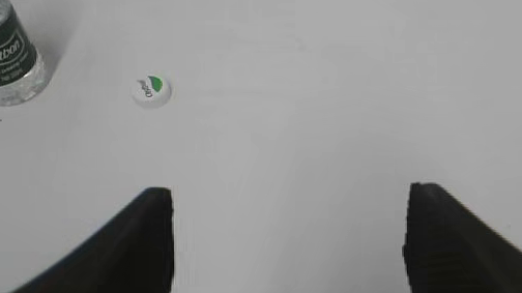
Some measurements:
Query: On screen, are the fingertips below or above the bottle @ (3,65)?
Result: below
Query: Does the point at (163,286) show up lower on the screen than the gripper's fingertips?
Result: yes
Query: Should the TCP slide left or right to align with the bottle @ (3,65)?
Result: left
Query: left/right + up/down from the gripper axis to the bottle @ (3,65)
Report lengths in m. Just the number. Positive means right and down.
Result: (-0.212, 0.051)
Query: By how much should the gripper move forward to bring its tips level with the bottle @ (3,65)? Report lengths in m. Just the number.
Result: 0.273
